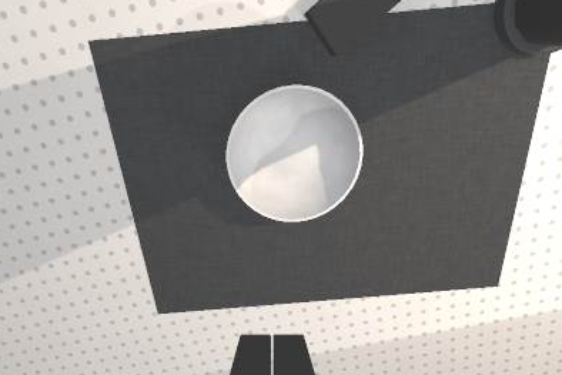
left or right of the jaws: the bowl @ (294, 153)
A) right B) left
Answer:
A
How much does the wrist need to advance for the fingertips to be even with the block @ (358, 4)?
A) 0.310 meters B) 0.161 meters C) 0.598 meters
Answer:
A
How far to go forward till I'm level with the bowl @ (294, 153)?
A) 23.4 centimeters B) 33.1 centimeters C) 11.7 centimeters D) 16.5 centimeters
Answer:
B
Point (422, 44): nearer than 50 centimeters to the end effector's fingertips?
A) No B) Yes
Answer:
B
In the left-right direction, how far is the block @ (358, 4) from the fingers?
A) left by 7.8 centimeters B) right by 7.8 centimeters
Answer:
B
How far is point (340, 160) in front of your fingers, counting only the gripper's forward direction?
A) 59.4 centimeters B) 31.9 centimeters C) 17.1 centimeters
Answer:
B
